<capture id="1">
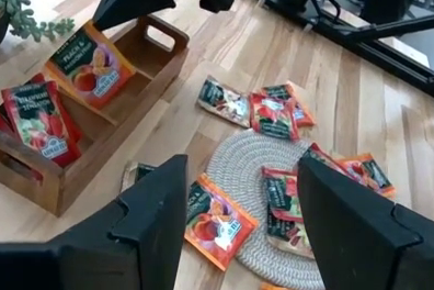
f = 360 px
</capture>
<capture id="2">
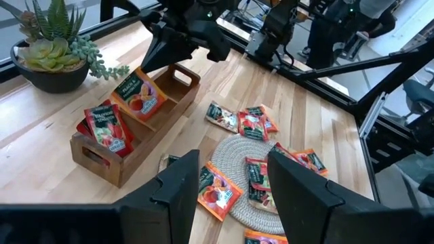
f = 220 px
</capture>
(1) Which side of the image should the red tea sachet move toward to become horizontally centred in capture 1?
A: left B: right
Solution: B
